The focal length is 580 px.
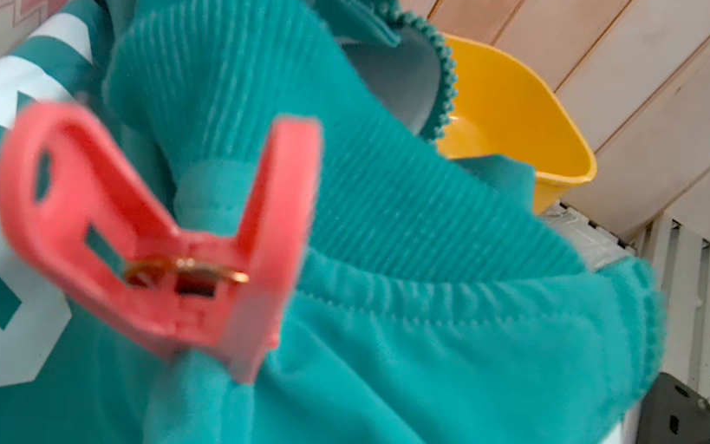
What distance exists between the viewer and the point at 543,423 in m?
0.114

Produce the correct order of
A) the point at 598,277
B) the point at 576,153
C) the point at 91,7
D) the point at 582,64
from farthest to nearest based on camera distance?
the point at 582,64 → the point at 576,153 → the point at 91,7 → the point at 598,277

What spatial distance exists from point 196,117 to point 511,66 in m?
0.518

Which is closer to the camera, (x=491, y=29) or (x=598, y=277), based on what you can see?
(x=598, y=277)

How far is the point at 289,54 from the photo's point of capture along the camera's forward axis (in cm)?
9.6

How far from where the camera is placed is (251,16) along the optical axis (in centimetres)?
9.2

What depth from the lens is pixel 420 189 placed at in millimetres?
109

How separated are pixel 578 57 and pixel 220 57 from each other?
59.2 cm

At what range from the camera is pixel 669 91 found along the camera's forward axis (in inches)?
24.70

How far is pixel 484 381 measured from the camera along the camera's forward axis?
11.1 cm

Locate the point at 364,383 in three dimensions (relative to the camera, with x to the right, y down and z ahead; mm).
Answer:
(1, 26, 102)

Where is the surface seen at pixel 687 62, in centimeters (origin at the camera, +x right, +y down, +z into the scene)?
(25.5, -11.5, 61.5)

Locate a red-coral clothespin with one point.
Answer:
[159,246]

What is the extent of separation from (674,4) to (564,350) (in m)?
0.557

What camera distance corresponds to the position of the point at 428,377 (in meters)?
0.108

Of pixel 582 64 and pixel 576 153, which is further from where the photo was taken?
pixel 582 64

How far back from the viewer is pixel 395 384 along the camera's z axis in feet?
0.344
